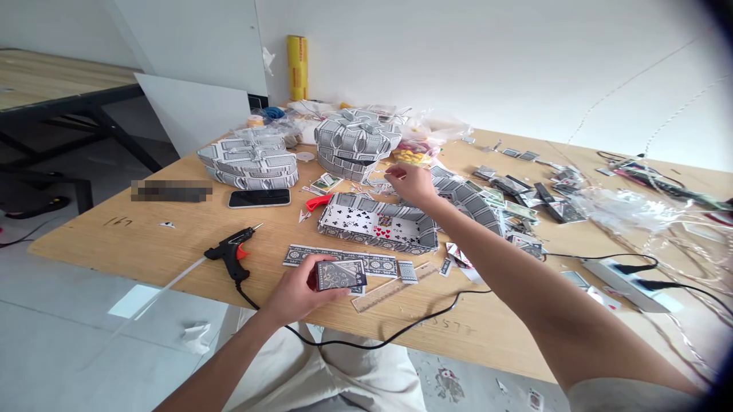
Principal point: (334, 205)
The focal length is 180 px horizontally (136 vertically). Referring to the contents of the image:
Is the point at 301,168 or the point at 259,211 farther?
the point at 301,168

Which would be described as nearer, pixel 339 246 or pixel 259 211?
pixel 339 246

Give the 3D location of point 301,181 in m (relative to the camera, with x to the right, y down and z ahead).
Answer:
(-0.105, -0.101, 0.565)

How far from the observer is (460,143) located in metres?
0.904

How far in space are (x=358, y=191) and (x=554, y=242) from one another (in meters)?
0.568

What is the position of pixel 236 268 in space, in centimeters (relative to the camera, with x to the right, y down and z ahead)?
(-18.4, 15.7, 33.6)

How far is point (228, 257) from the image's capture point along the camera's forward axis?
0.345m

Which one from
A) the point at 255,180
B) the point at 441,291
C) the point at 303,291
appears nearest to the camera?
the point at 303,291

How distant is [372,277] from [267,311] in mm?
205

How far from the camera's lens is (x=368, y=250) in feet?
1.346

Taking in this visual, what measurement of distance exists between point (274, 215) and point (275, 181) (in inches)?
4.75

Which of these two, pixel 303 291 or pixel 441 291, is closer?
pixel 303 291

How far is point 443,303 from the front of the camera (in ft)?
1.131

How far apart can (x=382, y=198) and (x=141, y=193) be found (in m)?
0.650

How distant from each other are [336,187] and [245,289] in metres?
0.391

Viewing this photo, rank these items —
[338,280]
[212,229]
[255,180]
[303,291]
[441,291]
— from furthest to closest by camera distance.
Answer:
[255,180]
[212,229]
[441,291]
[338,280]
[303,291]

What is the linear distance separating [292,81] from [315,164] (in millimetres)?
779

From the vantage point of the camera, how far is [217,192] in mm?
487

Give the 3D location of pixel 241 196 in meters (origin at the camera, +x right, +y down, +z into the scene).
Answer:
(-0.305, -0.038, 0.586)

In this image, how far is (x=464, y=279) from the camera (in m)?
0.385

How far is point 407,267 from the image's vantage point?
1.263 feet

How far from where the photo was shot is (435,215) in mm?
293

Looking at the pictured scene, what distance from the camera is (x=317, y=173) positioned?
607mm
